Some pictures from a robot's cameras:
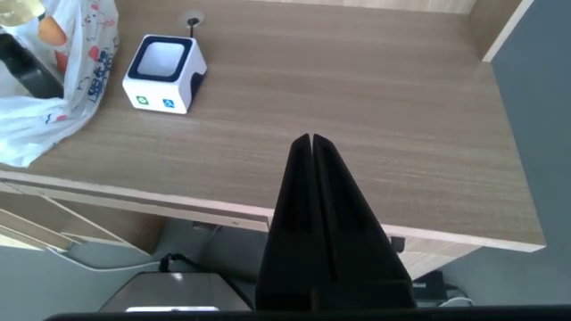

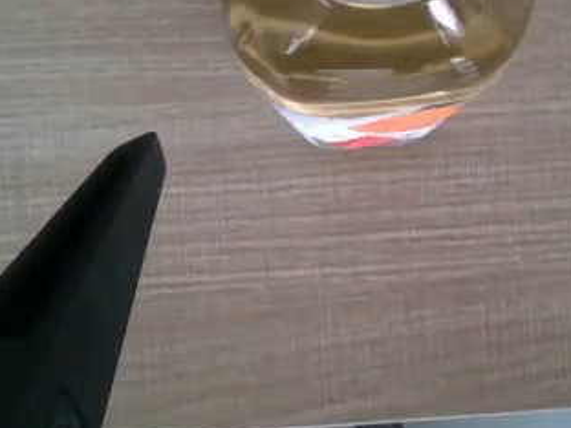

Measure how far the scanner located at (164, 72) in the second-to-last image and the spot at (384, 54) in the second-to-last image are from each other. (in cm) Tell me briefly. They're about 39.6 centimeters apart.
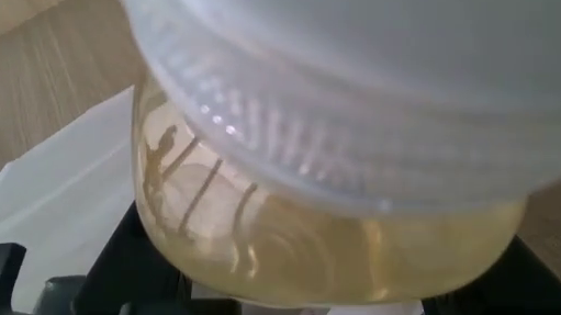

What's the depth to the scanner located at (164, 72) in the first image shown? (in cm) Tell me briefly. The depth is 45.1 centimeters.
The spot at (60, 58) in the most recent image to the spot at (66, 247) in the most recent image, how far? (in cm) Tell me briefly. Roughly 27.3 centimeters.
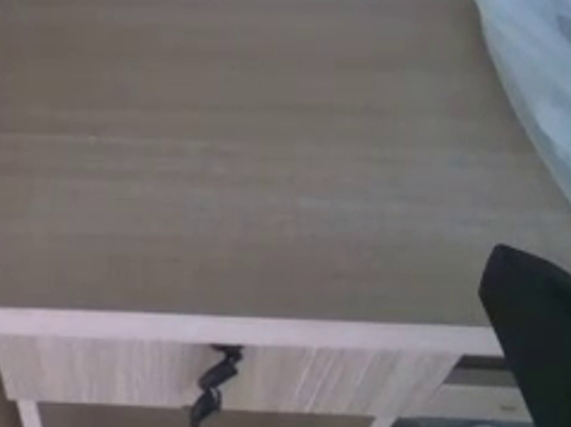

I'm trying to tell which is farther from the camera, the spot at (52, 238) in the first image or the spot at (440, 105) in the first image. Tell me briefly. The more distant is the spot at (52, 238) in the first image.
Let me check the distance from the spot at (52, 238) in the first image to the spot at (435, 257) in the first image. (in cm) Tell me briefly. The distance is about 120.3 centimeters.
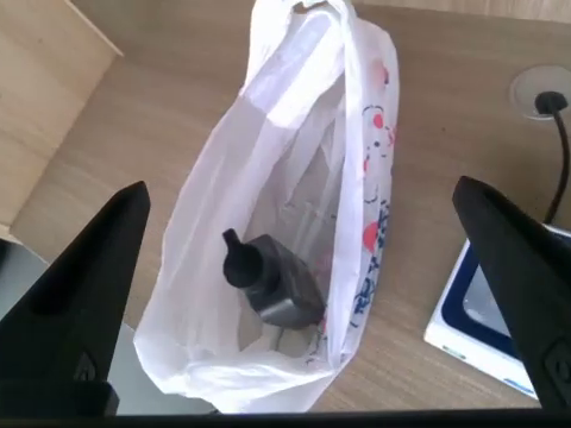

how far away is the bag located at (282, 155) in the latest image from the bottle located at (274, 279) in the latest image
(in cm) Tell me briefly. It comes to 18.6 centimeters.
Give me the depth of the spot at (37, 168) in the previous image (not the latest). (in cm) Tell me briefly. Looks like 47.5 centimeters.
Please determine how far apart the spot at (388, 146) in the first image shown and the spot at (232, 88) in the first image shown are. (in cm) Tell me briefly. I'd say 28.0 centimeters.
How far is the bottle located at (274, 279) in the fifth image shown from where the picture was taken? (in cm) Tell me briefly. About 27.8 centimeters.
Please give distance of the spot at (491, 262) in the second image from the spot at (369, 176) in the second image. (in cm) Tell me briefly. approx 6.3 centimeters
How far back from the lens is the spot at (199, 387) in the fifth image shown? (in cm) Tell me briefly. About 28.0 centimeters from the camera.
